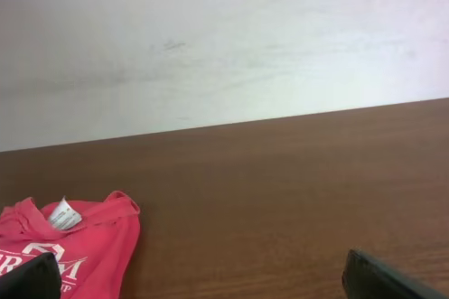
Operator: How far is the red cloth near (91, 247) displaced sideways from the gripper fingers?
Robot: 117 millimeters to the left
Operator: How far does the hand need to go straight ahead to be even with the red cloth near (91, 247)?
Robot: 164 millimeters
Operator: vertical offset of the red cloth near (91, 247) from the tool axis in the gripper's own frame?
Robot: 142 millimeters down
